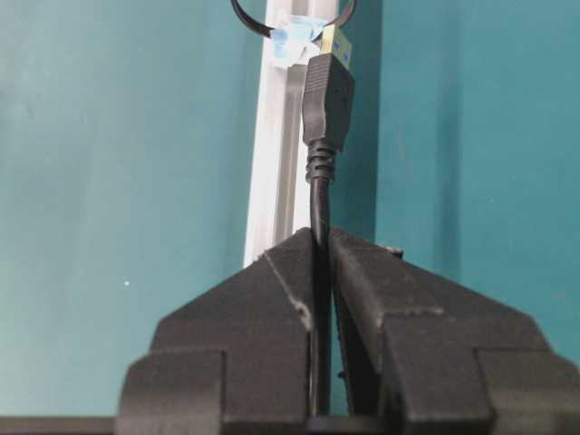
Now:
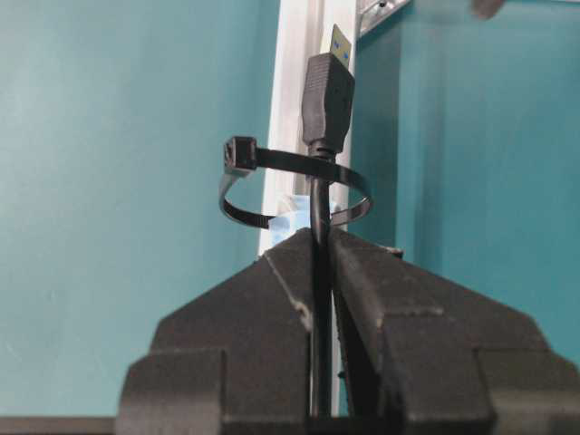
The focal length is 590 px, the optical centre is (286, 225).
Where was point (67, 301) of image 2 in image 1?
[97, 123]
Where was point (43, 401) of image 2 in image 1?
[79, 202]
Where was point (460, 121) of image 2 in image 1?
out of view
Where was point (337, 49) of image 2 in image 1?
moved
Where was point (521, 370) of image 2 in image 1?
on the gripper
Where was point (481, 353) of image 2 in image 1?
on the gripper
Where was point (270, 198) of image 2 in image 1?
[272, 15]
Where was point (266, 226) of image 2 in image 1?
[269, 34]
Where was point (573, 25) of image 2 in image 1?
out of view
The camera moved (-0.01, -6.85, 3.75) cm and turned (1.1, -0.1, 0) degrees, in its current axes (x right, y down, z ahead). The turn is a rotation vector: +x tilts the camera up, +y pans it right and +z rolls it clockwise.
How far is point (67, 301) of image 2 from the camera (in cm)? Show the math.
In image 1: (97, 123)
Lens distortion: small
With the camera's turn undone = (97, 123) rotated by (-1.1, 0.1, 0) degrees = (99, 135)
Disparity in y = 135 - 301 = -166 px
Pixels from centre = 135 - 225 = -90 px
Depth = (focal length * move down - pixels from centre * move ahead) / disparity = (590 * (-6.85) - (-90) * 3.75) / (-166) = (-4041.5 - (-337.5)) / (-166) = -3704 / (-166) = 22.3 cm
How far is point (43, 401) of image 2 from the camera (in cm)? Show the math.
In image 1: (79, 202)
Lens distortion: small
With the camera's turn undone = (79, 202) rotated by (-1.1, 0.1, 0) degrees = (80, 213)
Disparity in y = 213 - 401 = -188 px
Pixels from centre = 213 - 225 = -12 px
Depth = (focal length * move down - pixels from centre * move ahead) / disparity = (590 * (-6.85) - (-12) * 3.75) / (-188) = (-4041.5 - (-45)) / (-188) = -3996.5 / (-188) = 21.3 cm
